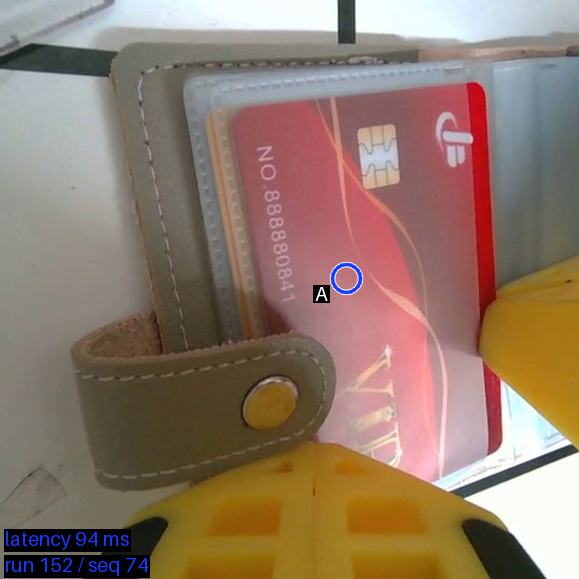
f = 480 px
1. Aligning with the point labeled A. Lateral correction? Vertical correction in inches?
0.2 to the right, then 1.4 up
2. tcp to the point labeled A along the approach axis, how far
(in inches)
0.5
